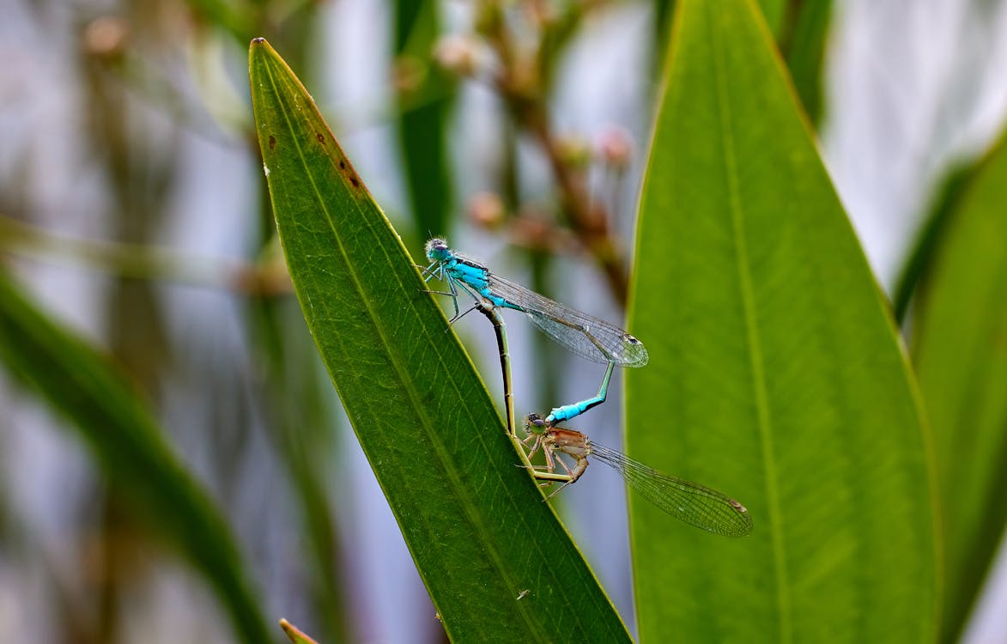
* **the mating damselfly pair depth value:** 131 millimetres
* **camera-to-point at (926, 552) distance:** 94 millimetres
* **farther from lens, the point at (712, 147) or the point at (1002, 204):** the point at (1002, 204)
